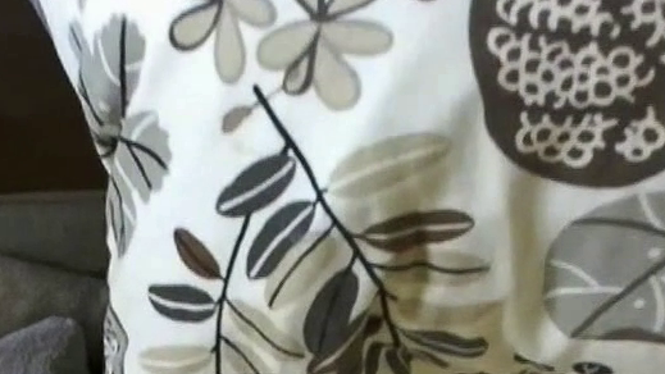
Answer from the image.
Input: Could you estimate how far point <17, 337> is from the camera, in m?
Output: Roughly 0.681 metres from the viewpoint.
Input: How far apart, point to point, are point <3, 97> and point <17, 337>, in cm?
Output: Best guess: 18.0 centimetres.
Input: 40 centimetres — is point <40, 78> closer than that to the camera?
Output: Nope.
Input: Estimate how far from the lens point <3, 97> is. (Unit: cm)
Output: Depth: 61.1 centimetres.
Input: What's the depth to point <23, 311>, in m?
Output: Looks like 0.688 metres.
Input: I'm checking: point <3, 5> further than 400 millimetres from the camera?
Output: Yep.
